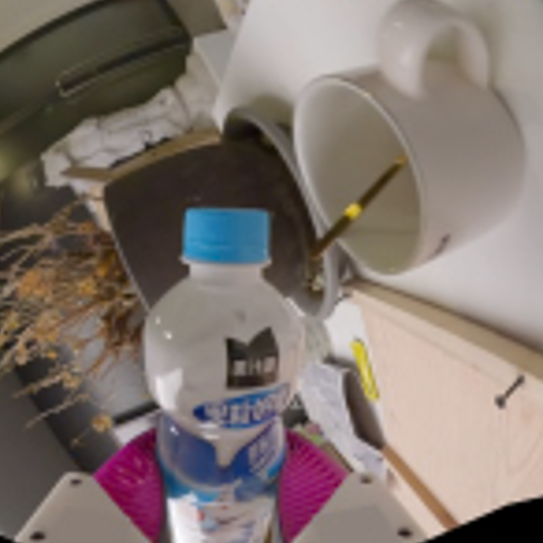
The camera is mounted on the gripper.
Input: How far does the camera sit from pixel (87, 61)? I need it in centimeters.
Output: Maybe 224.5 cm.
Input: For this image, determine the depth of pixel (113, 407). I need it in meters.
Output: I'd say 2.321 m.
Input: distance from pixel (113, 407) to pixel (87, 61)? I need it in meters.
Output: It's about 3.262 m.
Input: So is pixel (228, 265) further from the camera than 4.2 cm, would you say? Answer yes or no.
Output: Yes
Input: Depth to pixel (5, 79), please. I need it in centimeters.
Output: Estimated at 198.4 cm.
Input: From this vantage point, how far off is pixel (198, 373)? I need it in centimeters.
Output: Somewhere near 9.0 cm.
